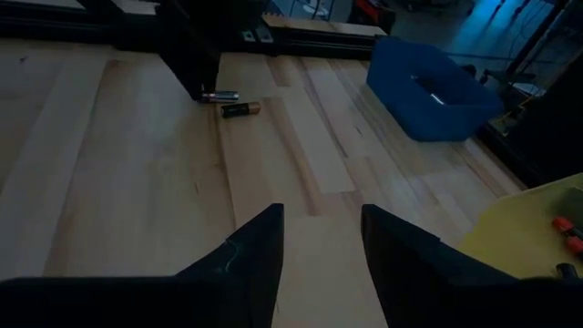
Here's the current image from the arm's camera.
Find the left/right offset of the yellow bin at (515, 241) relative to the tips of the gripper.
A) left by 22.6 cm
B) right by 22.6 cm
B
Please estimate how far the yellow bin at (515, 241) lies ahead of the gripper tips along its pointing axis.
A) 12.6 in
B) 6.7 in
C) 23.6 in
B
